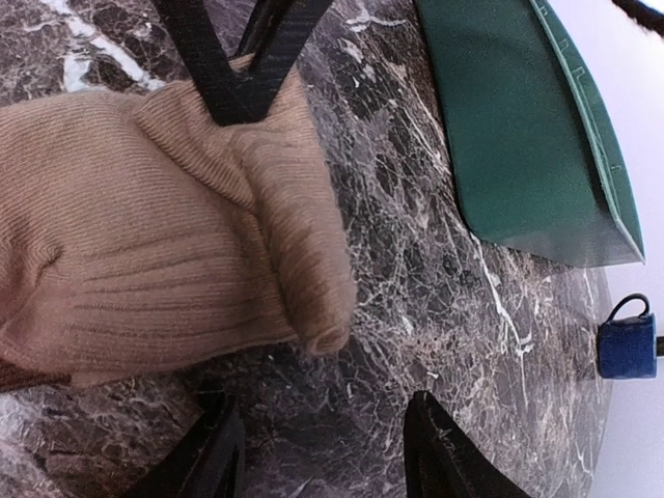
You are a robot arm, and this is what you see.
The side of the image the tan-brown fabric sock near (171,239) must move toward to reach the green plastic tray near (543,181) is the right.
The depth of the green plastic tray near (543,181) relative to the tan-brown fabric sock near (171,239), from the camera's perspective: farther.
